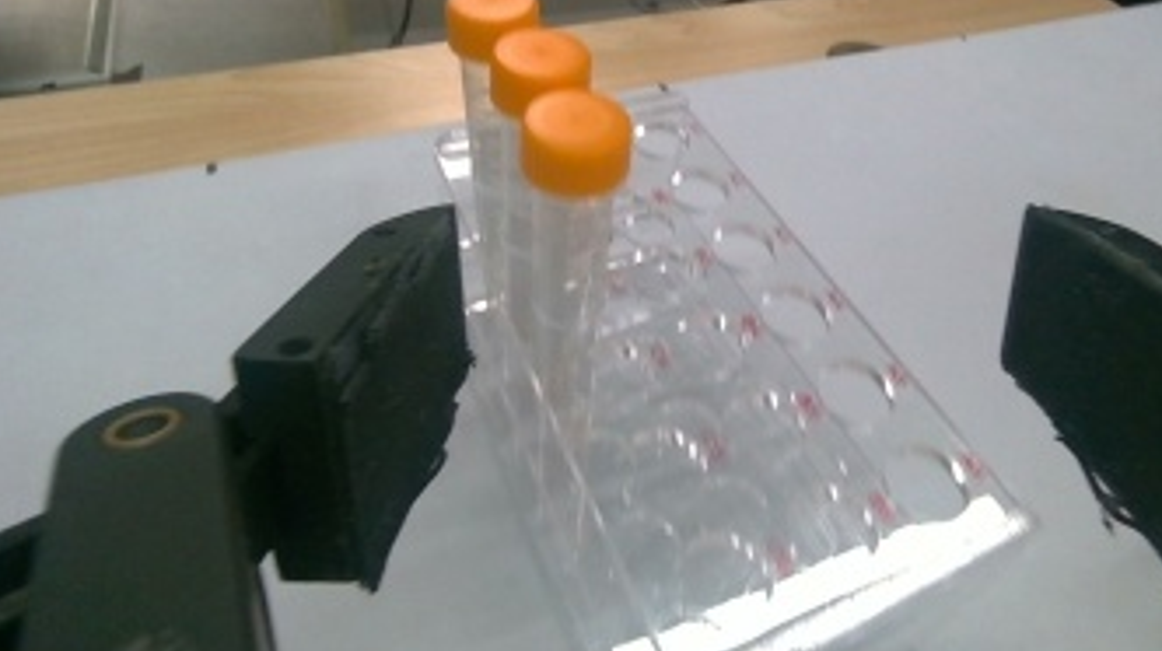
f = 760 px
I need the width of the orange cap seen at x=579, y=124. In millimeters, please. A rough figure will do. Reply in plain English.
The real-world width of the orange cap seen at x=579, y=124 is close to 20 mm.
